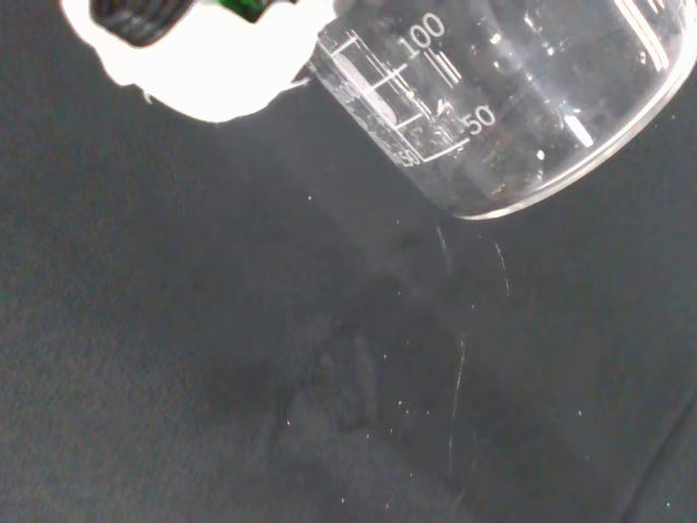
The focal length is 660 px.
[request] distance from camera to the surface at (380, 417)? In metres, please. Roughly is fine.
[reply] 0.31
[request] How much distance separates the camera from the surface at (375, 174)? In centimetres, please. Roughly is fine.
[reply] 30
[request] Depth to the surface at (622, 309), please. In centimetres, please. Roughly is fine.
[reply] 37
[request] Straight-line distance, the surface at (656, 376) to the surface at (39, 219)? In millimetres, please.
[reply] 336
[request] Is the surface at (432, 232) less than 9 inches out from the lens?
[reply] no
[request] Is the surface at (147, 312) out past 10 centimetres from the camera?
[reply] yes
